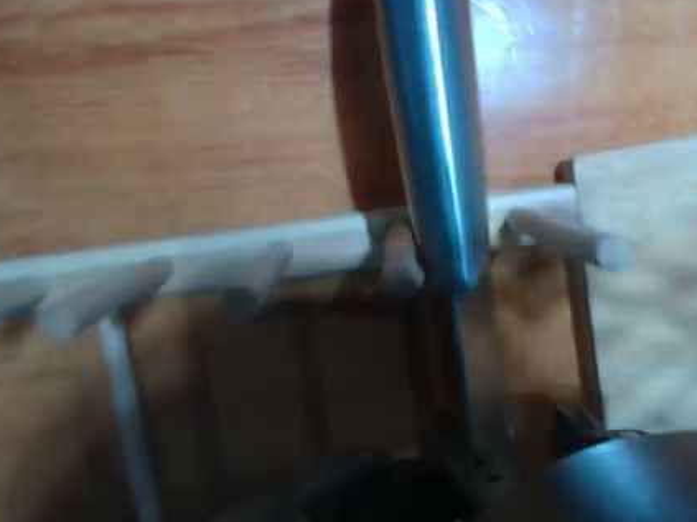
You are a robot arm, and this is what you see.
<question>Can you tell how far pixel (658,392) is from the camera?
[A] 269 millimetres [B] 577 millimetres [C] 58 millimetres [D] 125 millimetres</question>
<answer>A</answer>
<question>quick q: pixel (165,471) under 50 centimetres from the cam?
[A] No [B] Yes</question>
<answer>B</answer>
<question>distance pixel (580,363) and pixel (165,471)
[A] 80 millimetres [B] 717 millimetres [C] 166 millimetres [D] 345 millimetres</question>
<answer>C</answer>
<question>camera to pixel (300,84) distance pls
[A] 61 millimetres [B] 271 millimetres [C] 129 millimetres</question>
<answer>B</answer>
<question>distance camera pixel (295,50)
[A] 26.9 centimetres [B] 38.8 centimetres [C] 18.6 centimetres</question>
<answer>A</answer>
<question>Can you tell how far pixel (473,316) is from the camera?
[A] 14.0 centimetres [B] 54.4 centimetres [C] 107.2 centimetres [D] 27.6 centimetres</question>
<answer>D</answer>
